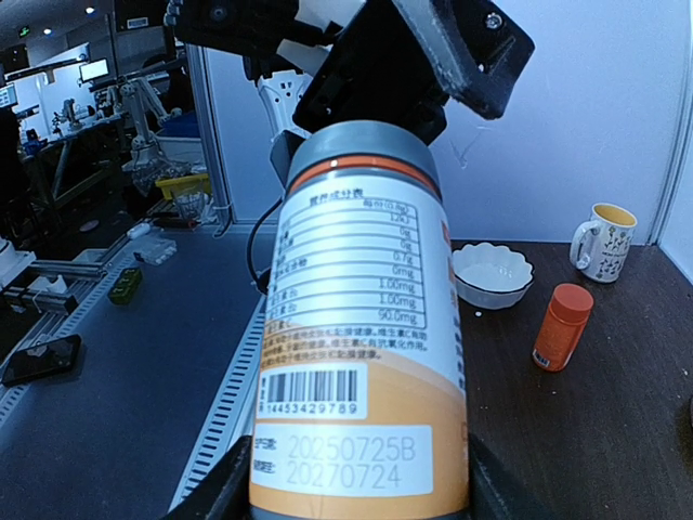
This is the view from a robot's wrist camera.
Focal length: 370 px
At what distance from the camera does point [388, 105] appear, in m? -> 0.166 metres
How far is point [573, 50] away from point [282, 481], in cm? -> 75.7 centimetres
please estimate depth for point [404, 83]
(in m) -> 0.158 metres
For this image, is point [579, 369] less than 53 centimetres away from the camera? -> yes
